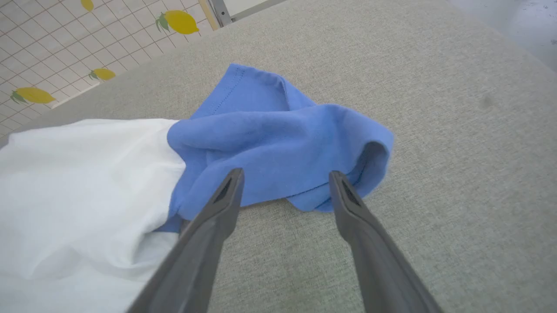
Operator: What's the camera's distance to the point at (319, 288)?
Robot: Around 12.0 cm.
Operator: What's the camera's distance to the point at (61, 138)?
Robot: Around 16.8 cm.
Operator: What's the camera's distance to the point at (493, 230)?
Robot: Around 11.9 cm.
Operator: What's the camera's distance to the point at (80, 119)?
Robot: Around 26.3 cm.
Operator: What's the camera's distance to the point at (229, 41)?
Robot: Around 27.7 cm.
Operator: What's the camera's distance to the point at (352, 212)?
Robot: Around 8.1 cm.
